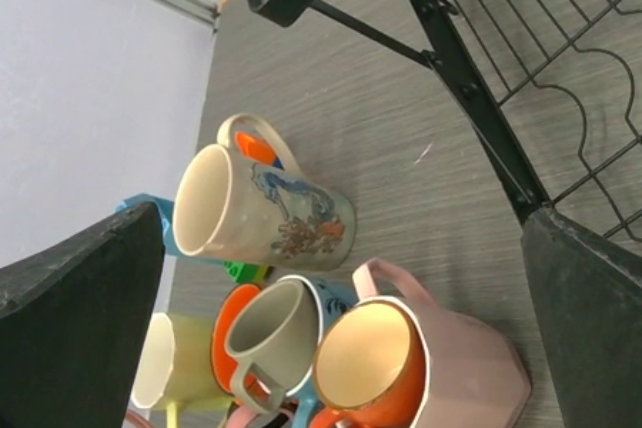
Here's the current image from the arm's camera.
Would the hand remain short of the orange mug at (371, 367) following a 9 centimetres forward move along its axis? True or false?
false

Need the left-right offset of the orange mug at (371, 367) wrt the fingertips.
right 1.3 centimetres

What depth does the camera see the handle at (375, 268) at?
approx. 40.2 centimetres

Which one are the fingertips closer to: the yellow mug at (177, 388) or the pink mug at (475, 378)?
the pink mug

The handle at (375, 268) sits on which side of the fingers, left or right?
right

